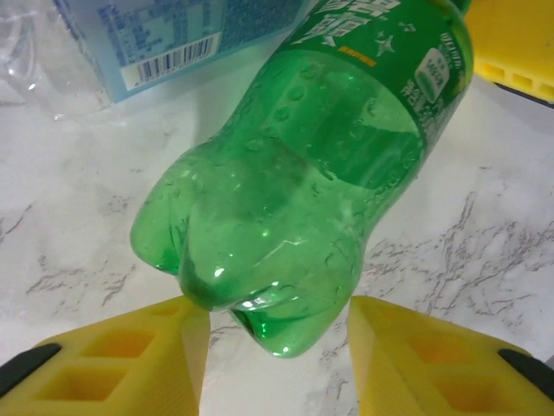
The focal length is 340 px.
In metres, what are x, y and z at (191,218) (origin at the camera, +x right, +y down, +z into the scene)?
(-0.021, 0.003, 0.085)

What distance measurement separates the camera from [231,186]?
0.08 metres

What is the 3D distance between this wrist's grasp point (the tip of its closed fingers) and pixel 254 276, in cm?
2.1

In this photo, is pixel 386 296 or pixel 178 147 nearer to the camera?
pixel 178 147

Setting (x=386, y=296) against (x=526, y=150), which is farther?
(x=526, y=150)

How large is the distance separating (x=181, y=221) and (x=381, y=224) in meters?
0.10

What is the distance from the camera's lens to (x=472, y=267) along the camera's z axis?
16.6cm

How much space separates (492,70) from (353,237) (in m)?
0.12

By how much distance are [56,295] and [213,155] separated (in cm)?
7.8

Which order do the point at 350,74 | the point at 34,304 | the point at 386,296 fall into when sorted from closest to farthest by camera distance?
the point at 350,74 < the point at 34,304 < the point at 386,296

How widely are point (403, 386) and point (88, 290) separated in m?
0.11

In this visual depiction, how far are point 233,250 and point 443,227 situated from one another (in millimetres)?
124

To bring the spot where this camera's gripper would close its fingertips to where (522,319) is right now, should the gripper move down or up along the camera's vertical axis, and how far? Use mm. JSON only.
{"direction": "down", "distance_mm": 28}

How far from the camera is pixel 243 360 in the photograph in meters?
0.13

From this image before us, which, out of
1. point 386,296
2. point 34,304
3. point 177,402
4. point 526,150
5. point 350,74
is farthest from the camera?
point 526,150

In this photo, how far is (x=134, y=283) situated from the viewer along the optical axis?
123mm

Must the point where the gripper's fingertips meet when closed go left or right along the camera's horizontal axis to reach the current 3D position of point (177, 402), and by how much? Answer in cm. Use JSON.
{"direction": "left", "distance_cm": 2.1}

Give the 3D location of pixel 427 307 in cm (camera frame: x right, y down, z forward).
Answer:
(7.1, 4.7, 15.7)

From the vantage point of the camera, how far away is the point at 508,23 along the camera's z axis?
13.8 cm

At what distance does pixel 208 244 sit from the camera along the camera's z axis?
8.1 centimetres

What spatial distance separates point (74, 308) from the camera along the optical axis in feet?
0.38

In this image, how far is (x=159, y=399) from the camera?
59 mm

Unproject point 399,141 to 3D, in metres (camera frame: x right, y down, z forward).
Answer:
(0.033, -0.018, 0.091)

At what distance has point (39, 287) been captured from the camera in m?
0.12

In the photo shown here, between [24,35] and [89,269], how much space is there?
8.6 cm

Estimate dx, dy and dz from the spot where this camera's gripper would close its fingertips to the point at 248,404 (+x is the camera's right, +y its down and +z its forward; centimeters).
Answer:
(-1.1, 4.7, 3.6)

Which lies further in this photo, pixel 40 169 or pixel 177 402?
pixel 40 169
